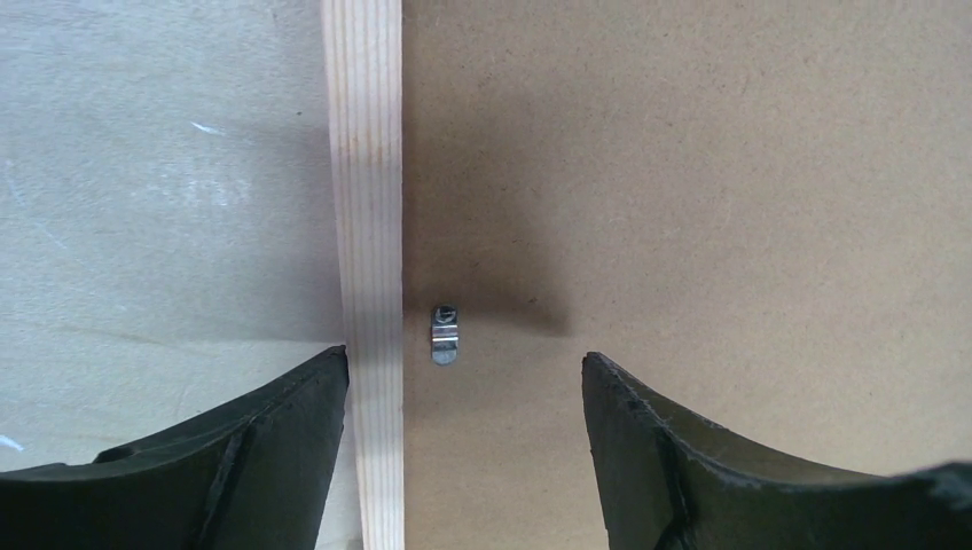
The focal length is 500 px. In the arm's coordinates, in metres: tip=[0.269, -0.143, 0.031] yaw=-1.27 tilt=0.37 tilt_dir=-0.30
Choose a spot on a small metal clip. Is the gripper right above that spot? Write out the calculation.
Small metal clip: pixel (444, 315)
Going straight down, the gripper lands at: (450, 327)
Offset right in the picture: about -0.002 m
Offset up in the picture: about 0.005 m
Picture right, in the arm's axes = (cos(yaw), sin(yaw)) = (cos(-1.27), sin(-1.27)) = (0.296, -0.955)
Picture up, in the arm's axes = (-sin(yaw), cos(yaw)) = (0.955, 0.296)
Move = offset right * picture right + offset up * picture up = -0.002 * (0.296, -0.955) + 0.005 * (0.955, 0.296) = (0.004, 0.003) m
New position = tip + move = (0.269, -0.143) + (0.004, 0.003) = (0.273, -0.140) m
Length of the move = sqrt(0.004^2 + 0.003^2) = 0.005 m
Lined up (within 0.02 m)? 0.005 < 0.02, so yes
